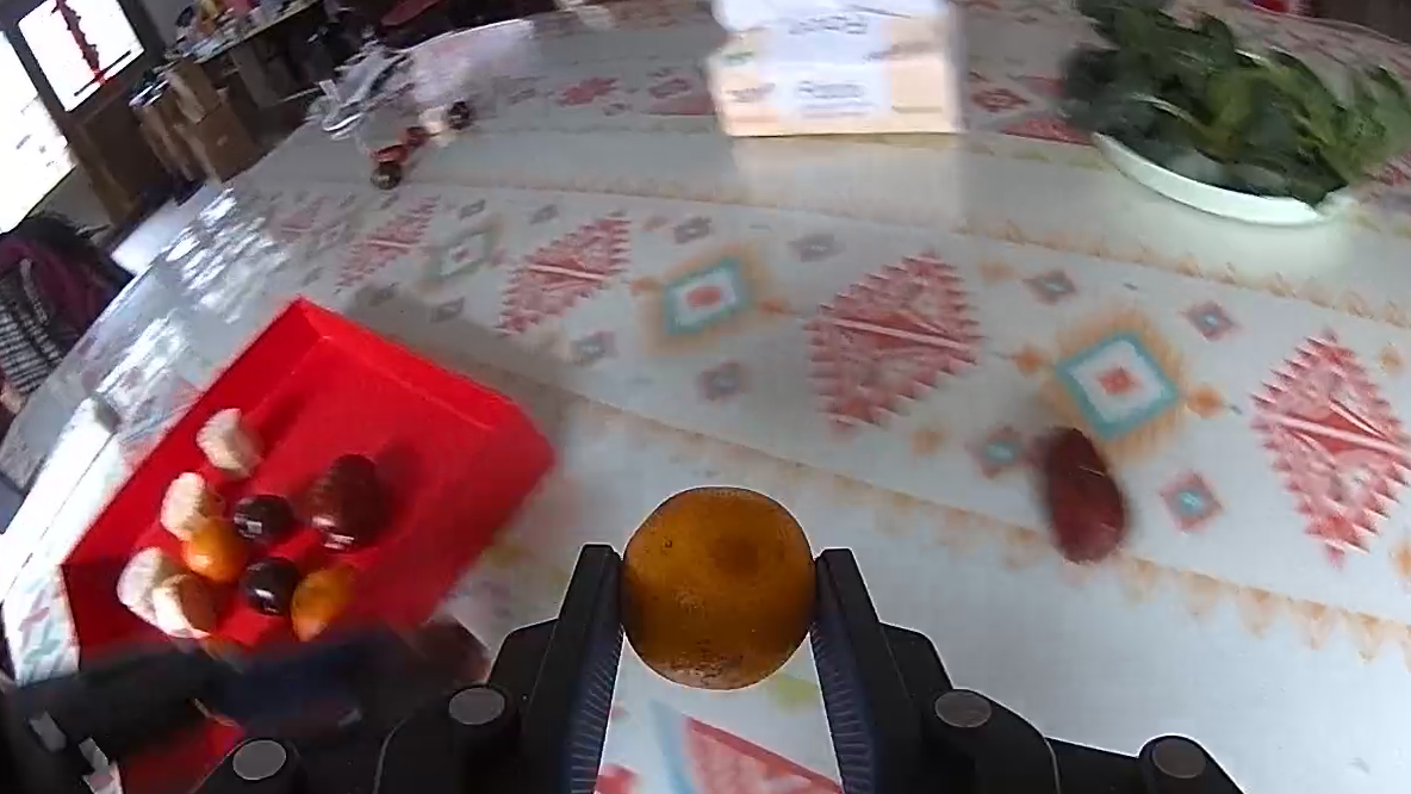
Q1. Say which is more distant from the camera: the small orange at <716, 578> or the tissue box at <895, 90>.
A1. tissue box

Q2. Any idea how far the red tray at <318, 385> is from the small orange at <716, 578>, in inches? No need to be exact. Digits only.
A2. 14

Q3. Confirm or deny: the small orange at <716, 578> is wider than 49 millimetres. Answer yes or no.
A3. No

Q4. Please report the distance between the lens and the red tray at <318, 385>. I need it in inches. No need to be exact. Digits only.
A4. 15

